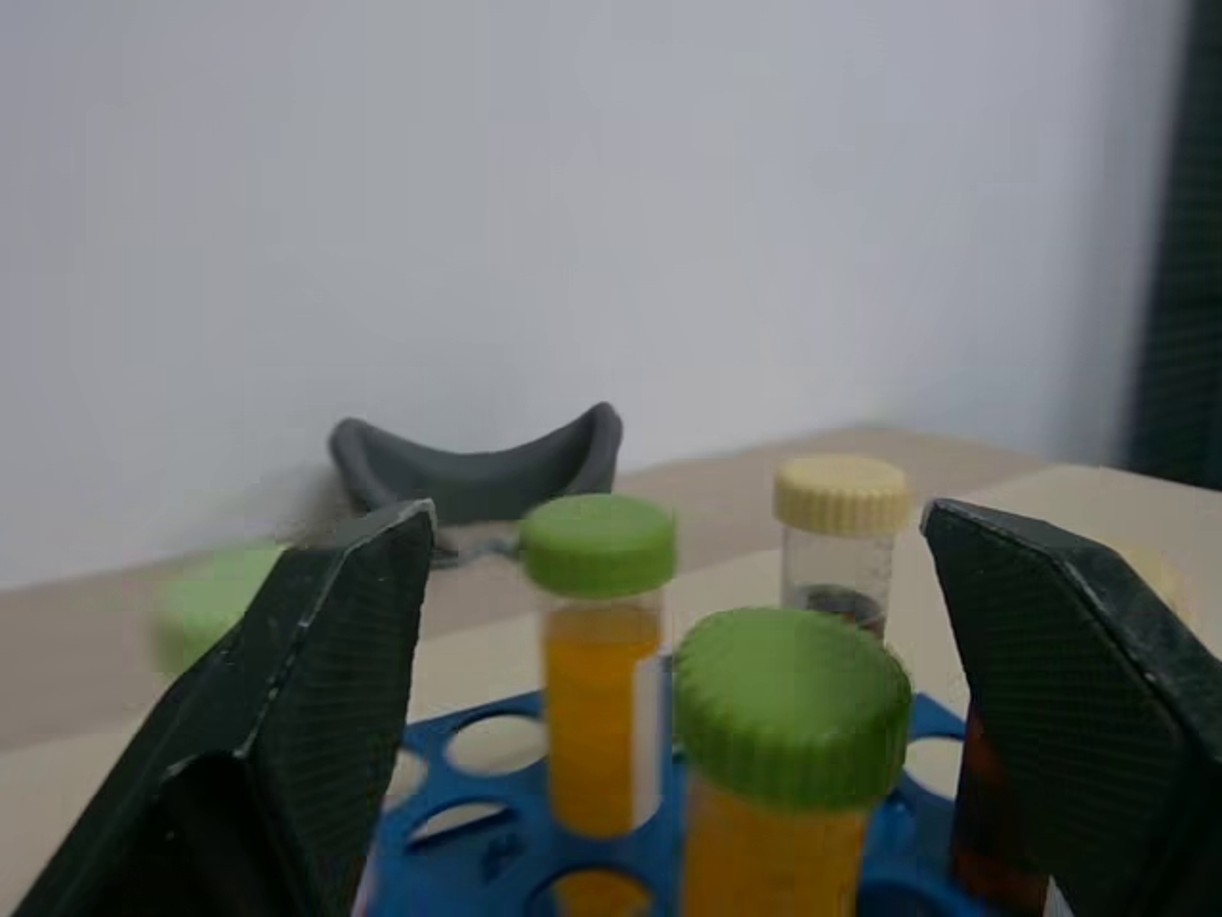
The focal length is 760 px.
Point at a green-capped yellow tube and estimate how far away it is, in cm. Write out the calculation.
Position in the image: (795, 782)
Opposite edges: (686, 762), (904, 762)
Size in pixels = 904 - 686 = 218 px
Physical size ~ 3.0 cm
Distance from the camera = focal length * physical size / size in pixels = 760 * 3.0 / 218 = 10.5 cm
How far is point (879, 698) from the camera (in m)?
0.10
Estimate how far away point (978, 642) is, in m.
0.09
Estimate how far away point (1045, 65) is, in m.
0.79
